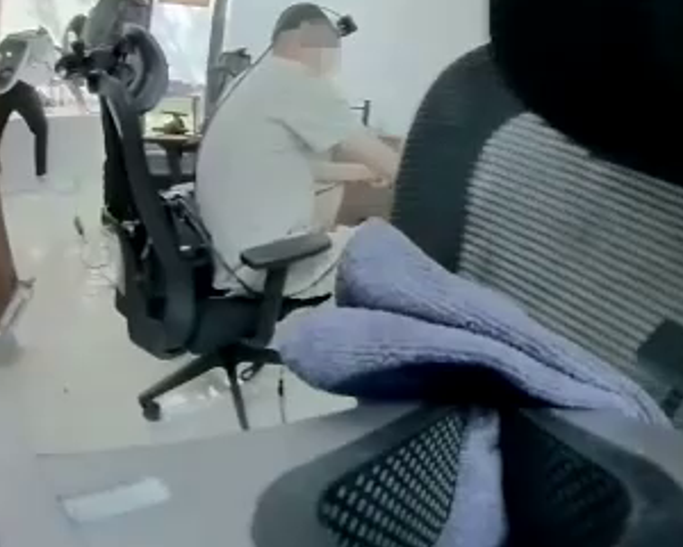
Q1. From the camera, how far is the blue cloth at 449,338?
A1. about 8.8 centimetres

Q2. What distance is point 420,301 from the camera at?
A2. about 9.5 centimetres

